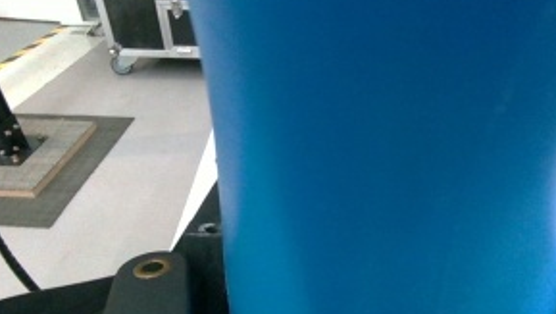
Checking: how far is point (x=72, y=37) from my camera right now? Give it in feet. 8.6 feet or so.
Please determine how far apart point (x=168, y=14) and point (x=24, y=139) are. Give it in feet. Around 2.9 feet, point to point.
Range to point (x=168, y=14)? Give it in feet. 6.7 feet from the camera.
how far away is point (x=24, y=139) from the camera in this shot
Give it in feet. Roughly 5.1 feet from the viewpoint.
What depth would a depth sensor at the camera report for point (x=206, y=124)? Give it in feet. 5.6 feet, roughly.
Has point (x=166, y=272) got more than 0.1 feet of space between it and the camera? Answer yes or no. yes
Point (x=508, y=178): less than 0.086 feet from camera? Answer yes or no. no
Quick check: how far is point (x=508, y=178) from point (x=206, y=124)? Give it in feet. Somewhere around 5.6 feet.
